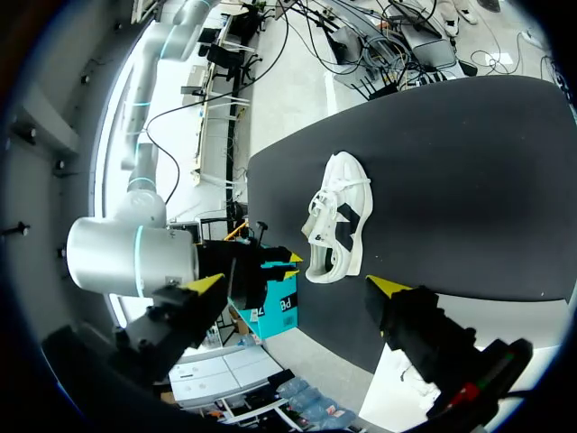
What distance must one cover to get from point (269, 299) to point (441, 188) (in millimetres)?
549

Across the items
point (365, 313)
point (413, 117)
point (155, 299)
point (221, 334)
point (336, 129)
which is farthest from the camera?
point (221, 334)

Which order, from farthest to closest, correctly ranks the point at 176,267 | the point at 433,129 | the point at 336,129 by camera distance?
the point at 336,129 > the point at 433,129 > the point at 176,267

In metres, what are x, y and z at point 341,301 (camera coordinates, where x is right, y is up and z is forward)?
(0.130, -0.241, 0.460)

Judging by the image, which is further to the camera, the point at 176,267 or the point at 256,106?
the point at 256,106

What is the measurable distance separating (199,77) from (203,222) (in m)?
2.86

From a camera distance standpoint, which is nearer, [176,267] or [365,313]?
[176,267]

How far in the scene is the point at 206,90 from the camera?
8.229 ft

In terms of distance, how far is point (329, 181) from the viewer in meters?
0.39

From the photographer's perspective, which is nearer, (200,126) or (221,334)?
(200,126)

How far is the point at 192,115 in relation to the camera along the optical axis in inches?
108.48

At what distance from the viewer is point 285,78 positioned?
1929 millimetres

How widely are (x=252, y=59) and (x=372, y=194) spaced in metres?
3.69

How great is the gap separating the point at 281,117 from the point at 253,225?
1633 millimetres

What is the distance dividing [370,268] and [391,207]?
0.14m

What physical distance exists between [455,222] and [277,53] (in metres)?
3.00

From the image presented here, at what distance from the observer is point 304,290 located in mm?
589

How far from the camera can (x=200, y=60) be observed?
2.72 m

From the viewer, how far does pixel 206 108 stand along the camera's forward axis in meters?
2.39

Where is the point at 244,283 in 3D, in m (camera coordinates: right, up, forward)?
(-0.058, -0.086, 0.212)

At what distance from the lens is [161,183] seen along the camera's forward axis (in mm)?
2536

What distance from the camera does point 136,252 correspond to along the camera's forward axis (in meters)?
0.16

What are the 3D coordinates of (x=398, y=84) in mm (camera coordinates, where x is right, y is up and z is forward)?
(615, 740, 787)
